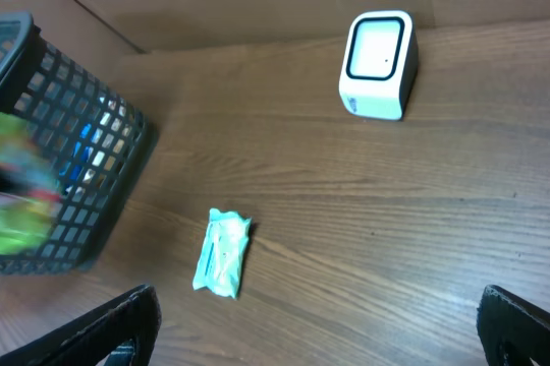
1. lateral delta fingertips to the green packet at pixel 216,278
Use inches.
Left by 5.9 inches.
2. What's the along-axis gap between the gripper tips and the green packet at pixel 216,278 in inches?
12.3 inches.
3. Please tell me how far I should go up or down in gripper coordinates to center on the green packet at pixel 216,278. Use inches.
Down by 10.3 inches.
